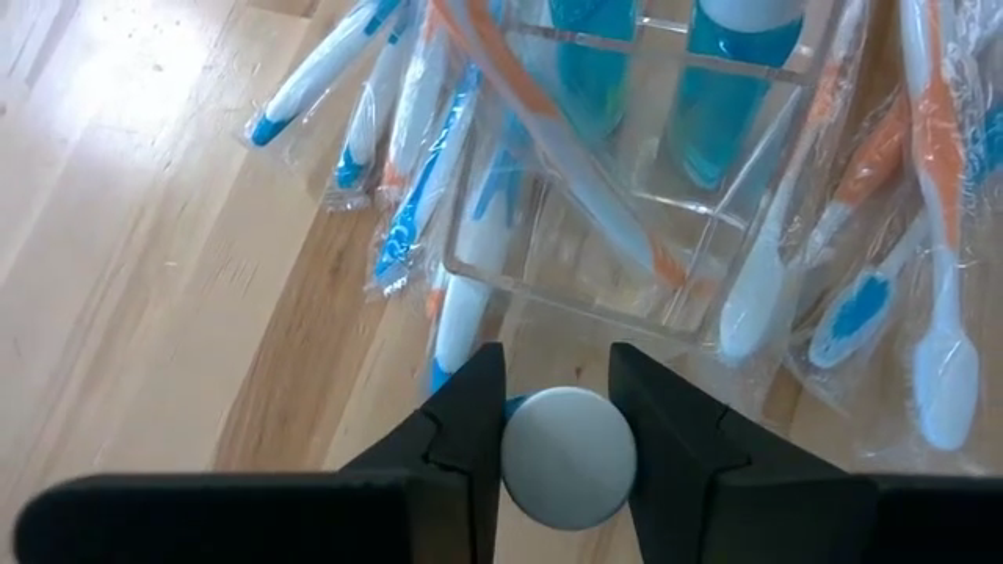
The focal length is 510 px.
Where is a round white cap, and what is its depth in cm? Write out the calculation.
Pixel: (519, 455)
Opposite edges: (568, 387), (568, 530)
Size in the image = 530 - 387 = 143 px
Actual size: about 2.2 cm
Distance = focal length * actual size / size in the image = 510 * 2.2 / 143 = 7.8 cm
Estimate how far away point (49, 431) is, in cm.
20.2
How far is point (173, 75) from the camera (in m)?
0.240
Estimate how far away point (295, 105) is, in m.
0.198
